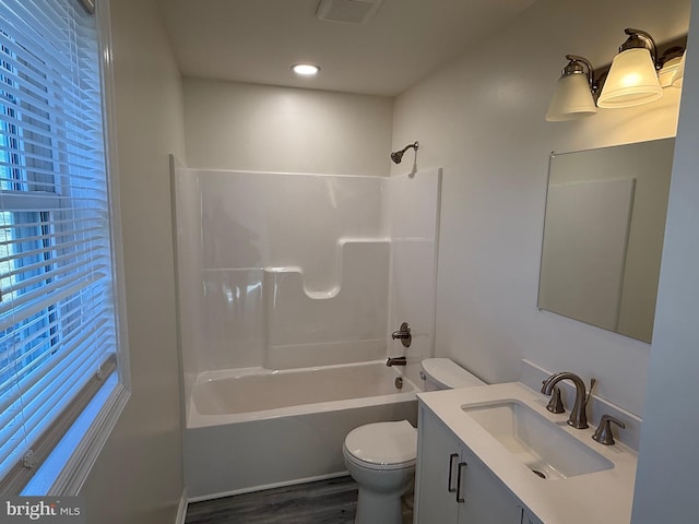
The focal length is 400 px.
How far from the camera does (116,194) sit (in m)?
1.13

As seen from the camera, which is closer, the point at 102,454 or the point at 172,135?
the point at 102,454

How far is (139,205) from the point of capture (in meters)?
1.42

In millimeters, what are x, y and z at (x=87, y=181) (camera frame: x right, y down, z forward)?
(-683, -210, 1037)

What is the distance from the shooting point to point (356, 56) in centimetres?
234

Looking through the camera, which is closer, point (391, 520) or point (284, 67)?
point (391, 520)

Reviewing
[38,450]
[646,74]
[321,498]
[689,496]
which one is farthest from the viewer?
[321,498]

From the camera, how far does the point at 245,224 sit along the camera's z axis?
2982 millimetres

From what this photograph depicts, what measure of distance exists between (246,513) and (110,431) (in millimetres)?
1517

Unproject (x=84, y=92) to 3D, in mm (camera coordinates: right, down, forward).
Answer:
(-670, -429, 1004)

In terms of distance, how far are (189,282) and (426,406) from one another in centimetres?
178

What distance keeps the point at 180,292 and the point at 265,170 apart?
1.18m

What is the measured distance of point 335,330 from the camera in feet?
10.6

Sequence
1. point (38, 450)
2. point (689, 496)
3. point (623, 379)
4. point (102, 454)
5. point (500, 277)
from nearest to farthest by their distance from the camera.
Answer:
point (689, 496), point (38, 450), point (102, 454), point (623, 379), point (500, 277)

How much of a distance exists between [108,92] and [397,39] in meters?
1.55

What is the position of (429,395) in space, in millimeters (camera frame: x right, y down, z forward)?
(344, 573, 1699)

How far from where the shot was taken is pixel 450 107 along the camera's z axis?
239cm

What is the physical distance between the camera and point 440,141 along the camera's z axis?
8.27 feet

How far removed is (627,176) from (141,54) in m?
1.81

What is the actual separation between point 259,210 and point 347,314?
109 centimetres

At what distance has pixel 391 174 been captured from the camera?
10.8 feet

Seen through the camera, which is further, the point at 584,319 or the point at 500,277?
the point at 500,277

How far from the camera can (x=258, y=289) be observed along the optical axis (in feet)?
10.1
